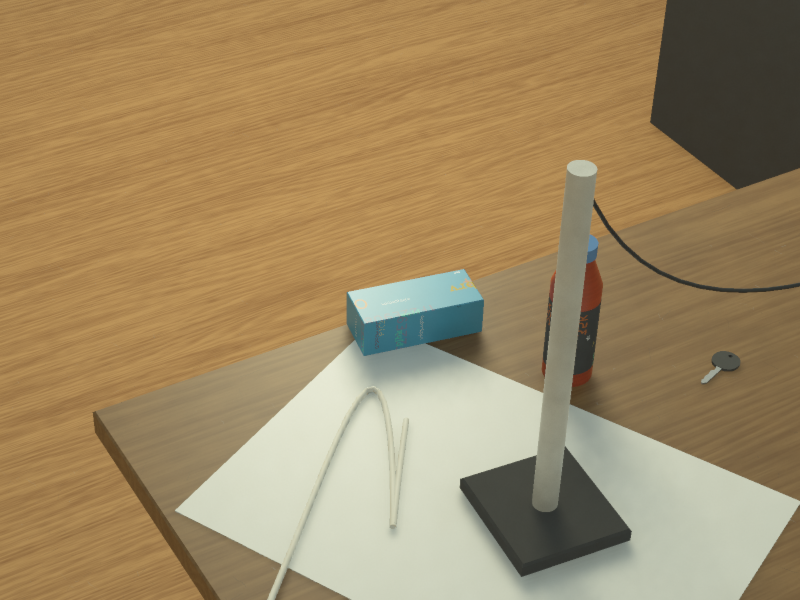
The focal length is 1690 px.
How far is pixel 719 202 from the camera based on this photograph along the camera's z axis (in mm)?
1827

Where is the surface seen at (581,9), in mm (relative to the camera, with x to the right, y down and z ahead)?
(431, -690, 4011)

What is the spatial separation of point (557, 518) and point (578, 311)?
0.214 m

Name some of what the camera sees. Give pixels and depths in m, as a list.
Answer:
- box (414, 312): 1.595 m

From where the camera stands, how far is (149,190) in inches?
132.54

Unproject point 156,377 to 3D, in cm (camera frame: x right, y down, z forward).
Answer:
(-42.1, 13.4, 291.8)

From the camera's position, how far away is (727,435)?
1532 mm

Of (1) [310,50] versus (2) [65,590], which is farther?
(1) [310,50]

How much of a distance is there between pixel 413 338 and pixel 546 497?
259 mm

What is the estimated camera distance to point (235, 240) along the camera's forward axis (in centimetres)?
324.1

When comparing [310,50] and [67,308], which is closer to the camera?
[67,308]

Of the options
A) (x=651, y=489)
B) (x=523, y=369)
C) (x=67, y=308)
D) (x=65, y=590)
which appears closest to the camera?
(x=651, y=489)

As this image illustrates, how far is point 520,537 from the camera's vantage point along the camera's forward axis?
55.20 inches

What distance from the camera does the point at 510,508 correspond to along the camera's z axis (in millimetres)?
1428

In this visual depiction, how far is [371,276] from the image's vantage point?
10.376 feet

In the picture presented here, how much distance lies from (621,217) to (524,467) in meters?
1.922

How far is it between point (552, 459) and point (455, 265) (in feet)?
5.967

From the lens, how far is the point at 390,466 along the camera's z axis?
147.9cm
